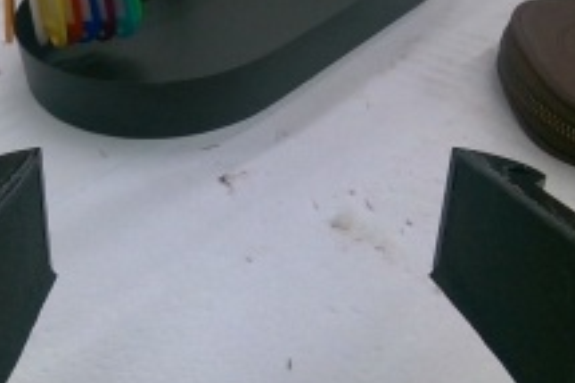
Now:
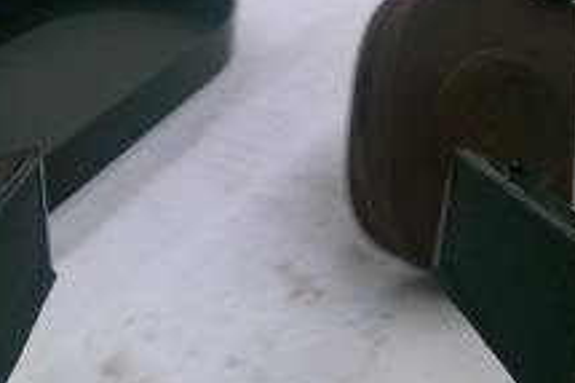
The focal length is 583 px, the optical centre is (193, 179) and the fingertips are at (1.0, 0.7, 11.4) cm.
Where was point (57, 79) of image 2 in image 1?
out of view
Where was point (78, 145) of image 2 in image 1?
[289, 54]
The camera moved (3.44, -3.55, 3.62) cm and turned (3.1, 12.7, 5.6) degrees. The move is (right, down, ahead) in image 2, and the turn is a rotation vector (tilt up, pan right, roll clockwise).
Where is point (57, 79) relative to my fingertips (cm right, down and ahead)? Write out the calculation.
Same point in image 1: out of view, so can't triangulate
Estimated depth ≈ 34.0 cm
Right of the camera = (x - centre x) · depth / focal length = (57 - 193) · 34.0 / 583 = -7.9 cm
Down from the camera = (y - centre y) · depth / focal length = (79 - 179) · 34.0 / 583 = -5.8 cm
From the fingertips = (right, down, depth) - fingertips = (-7.9, -5.8, 34.0) - (1.0, 0.7, 11.4) = (-8.9, -6.5, 22.6) cm
Between the fingers? no
